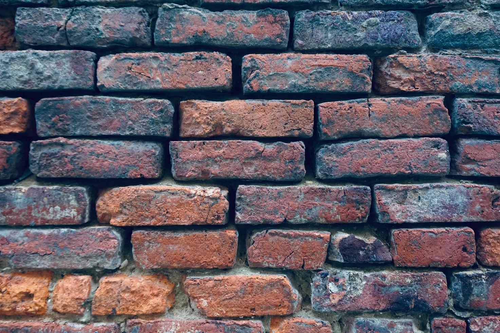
Prompt: How far from the weathered brick at column 103, row 116 is the spot at column 399, row 213 in millimeters? A rough figure will do. Reply in plain English.
Response: I'd say 499 mm.

Prompt: Could you estimate how far the weathered brick at column 103, row 116 is from the camera in millimeters? A rough figure will do. Reply in plain English.
Response: Maybe 627 mm.

Prompt: What's the camera depth reading for the spot at column 491, row 24 in millimeters? A rough figure will do. Reply in plain English.
Response: Somewhere near 642 mm.

Prompt: Give an estimate of the distance between the spot at column 17, row 244 and the spot at column 491, row 24. I need it in millimeters. A rough figure will do. Reply in plain English.
Response: 847 mm

Prompt: Quick one: depth of the spot at column 17, row 244 in millimeters? A rough figure will do. Reply in plain English.
Response: Roughly 623 mm from the viewpoint.

Prompt: what is distance of the spot at column 6, row 151 to the camera
I need it in millimeters. A rough figure will do. Reply in plain English.
Response: That's 630 mm.

